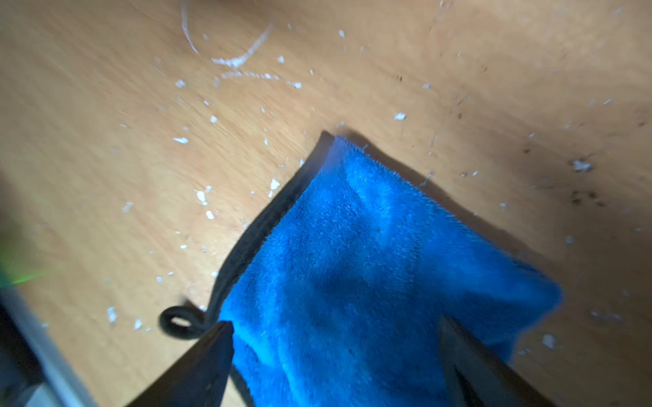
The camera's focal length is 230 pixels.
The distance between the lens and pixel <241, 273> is 5.3 in.
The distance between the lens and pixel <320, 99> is 6.3 in.
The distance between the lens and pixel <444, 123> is 5.6 in.
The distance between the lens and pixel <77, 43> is 8.2 in.
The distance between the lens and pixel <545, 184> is 5.1 in.
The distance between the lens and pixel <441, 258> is 4.7 in.
